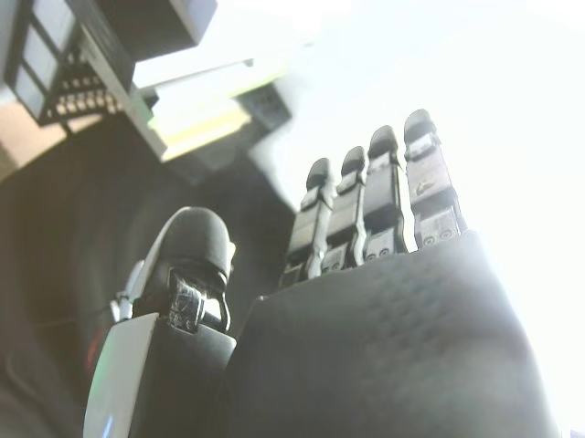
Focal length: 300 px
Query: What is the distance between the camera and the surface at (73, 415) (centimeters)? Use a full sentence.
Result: The surface at (73, 415) sits 80.0 centimetres from the camera.
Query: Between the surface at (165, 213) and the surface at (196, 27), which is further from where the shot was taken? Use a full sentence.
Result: Comparing how far the surface at (196, 27) and the surface at (165, 213) are from the camera, the farther is the surface at (165, 213).
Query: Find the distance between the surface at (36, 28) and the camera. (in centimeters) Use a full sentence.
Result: In this image, the depth of the surface at (36, 28) is roughly 33.2 centimetres.
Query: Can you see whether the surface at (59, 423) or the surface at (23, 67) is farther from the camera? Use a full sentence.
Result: As for the surface at (59, 423) and the surface at (23, 67), the farther away is the surface at (59, 423).
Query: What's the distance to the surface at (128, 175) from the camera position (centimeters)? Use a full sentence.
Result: Relative to the camera, the surface at (128, 175) sits at a depth of 93.1 centimetres.
